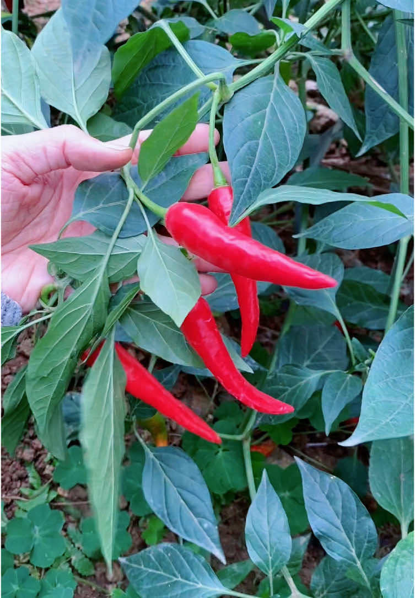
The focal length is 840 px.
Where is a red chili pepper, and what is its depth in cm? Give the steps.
Pixel: (237, 249)
Endpoints: (165, 215), (335, 285)
Apparent span = sqrt((335 - 165)**2 + (285 - 215)**2) = 184 px
Physical span ~ 9.5 cm
Distance from the camera = focal length * physical span / apparent span = 840 * 9.5 / 184 = 43.4 cm
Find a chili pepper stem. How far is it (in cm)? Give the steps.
Pixel: (211, 142)
Endpoints: (216, 90), (217, 186)
Apparent span = sqrt((217 - 216)**2 + (186 - 90)**2) = 96 px
Physical span ~ 5.1 cm
Distance from the camera = focal length * physical span / apparent span = 840 * 5.1 / 96 = 44.6 cm
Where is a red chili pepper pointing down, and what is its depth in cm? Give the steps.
Pixel: (238, 282)
Endpoints: (222, 187), (251, 348)
Apparent span = sqrt((251 - 222)**2 + (348 - 187)**2) = 164 px
Physical span ~ 9.3 cm
Distance from the camera = focal length * physical span / apparent span = 840 * 9.3 / 164 = 47.6 cm
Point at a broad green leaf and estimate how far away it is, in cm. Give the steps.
Pixel: (103, 441)
Endpoints: (108, 566), (112, 333)
Apparent span = sqrt((112 - 108)**2 + (566 - 333)**2) = 233 px
Physical span ~ 12.4 cm
Distance from the camera = focal length * physical span / apparent span = 840 * 12.4 / 233 = 44.7 cm
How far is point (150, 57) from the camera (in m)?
0.511
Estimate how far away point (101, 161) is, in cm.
47.2
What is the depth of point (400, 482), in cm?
51.8
